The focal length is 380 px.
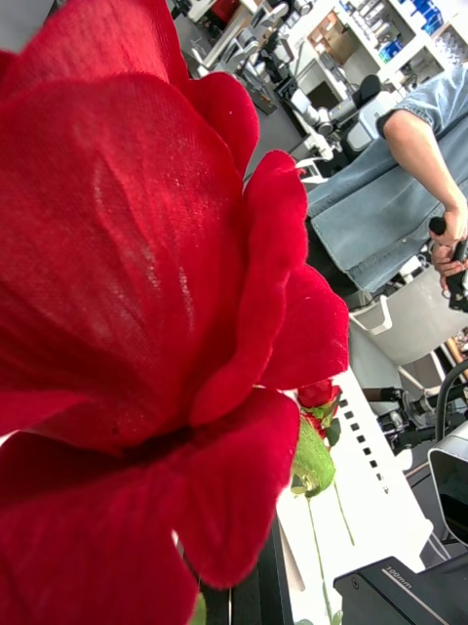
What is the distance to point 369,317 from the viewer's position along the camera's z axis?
72.07 inches

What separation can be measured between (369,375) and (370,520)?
39.11 inches

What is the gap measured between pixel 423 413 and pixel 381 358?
2.757ft

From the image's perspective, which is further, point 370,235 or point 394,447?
point 370,235

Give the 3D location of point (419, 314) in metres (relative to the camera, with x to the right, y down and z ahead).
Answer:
(0.902, 0.010, 1.830)

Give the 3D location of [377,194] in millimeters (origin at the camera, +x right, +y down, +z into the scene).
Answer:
(467, -378, 1219)

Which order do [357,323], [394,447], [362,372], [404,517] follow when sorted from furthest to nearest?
[357,323] → [362,372] → [394,447] → [404,517]

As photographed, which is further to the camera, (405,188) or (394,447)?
(405,188)

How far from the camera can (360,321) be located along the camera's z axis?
6.160 ft

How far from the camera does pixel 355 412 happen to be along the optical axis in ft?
2.487

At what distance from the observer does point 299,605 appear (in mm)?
535

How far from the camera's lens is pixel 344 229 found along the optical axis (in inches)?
50.08

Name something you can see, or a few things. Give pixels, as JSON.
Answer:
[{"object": "bloom", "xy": [146, 294]}]

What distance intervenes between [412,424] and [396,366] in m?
1.003

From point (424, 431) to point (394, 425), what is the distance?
0.239 feet

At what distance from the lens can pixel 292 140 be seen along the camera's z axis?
4930 mm

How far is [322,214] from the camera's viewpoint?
129.2 cm

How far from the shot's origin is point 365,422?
74.6 centimetres
